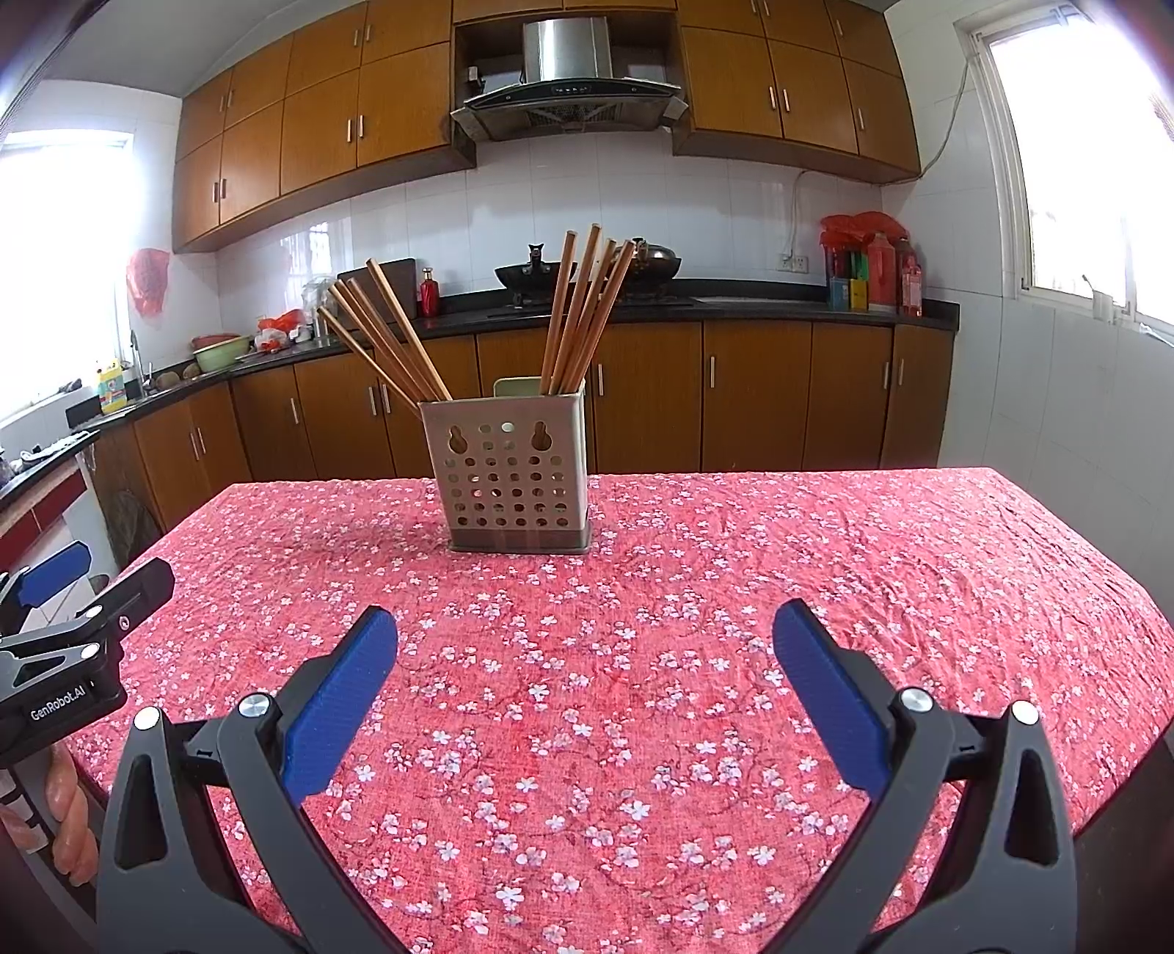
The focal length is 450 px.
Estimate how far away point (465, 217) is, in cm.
173.7
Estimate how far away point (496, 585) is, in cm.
35.1
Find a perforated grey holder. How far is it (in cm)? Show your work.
Pixel: (511, 492)
Edge pixels: (501, 379), (510, 553)
Size in pixels = √((510 - 501)² + (553 - 379)²) = 174 px
True size ≈ 15.5 cm
Distance from the camera = focal length × true size / size in pixels = 450 × 15.5 / 174 = 40.1 cm
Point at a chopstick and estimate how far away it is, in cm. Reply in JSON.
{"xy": [548, 369], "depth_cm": 31.8}
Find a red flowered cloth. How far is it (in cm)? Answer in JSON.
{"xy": [585, 759], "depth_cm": 20.6}
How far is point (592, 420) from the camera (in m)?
1.539
